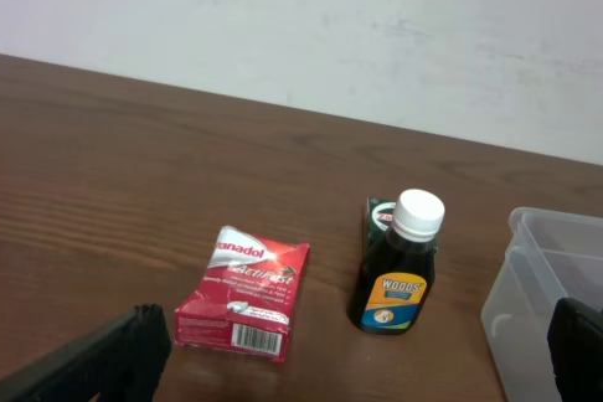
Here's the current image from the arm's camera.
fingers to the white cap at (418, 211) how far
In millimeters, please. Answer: 157
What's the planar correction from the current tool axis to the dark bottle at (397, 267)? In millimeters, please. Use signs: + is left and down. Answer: [-32, 92]
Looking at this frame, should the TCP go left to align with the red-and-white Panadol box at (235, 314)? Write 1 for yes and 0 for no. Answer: 1
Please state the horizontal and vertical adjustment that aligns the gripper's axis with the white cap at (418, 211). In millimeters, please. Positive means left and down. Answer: [-43, 53]
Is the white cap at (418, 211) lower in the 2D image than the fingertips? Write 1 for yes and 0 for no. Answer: 0
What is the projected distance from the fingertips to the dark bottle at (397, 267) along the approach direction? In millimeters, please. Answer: 137
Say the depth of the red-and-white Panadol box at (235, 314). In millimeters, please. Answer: 246
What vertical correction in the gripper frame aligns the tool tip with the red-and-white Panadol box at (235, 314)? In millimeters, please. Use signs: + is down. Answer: 110
